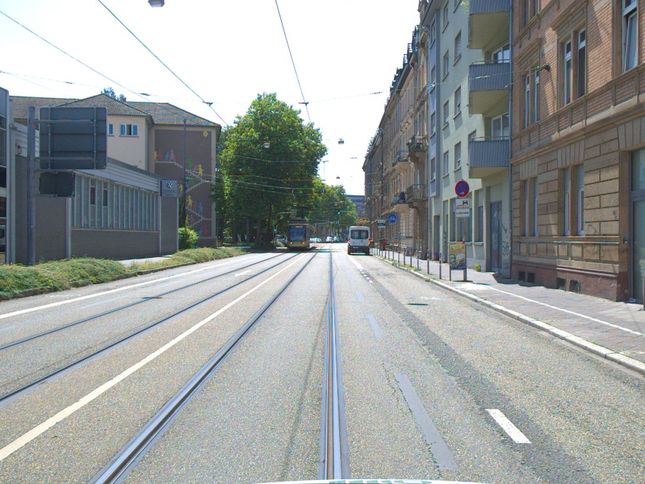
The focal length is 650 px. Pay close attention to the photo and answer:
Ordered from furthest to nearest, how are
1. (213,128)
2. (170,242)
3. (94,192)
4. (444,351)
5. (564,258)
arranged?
(213,128), (170,242), (94,192), (564,258), (444,351)

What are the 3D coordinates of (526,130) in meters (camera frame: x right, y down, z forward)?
(6.93, -3.60, 21.85)

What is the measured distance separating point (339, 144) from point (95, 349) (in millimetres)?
44049

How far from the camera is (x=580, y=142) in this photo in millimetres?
17298

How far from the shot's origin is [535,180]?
21732mm

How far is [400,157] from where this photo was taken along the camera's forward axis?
61012 millimetres

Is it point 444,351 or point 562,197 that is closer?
point 444,351

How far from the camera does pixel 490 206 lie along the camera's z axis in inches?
1096

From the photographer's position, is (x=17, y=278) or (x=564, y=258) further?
(x=564, y=258)

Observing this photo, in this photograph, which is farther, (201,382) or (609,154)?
(609,154)

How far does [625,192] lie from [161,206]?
4184cm

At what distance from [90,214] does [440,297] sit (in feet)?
82.4

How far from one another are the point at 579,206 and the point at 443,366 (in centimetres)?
1182

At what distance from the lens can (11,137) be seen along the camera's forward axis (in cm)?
2746

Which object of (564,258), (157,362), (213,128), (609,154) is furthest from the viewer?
(213,128)

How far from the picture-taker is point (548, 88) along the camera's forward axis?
19996 millimetres

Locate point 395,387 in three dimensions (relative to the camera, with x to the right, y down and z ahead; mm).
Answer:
(748, 1424, 6654)

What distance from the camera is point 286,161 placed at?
72556mm

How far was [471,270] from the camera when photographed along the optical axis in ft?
96.3

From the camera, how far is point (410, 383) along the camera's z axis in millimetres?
6840

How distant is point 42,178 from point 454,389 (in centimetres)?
2640

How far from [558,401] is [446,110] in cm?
3340

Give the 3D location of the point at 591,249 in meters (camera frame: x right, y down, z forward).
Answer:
(6.95, 0.19, 16.62)
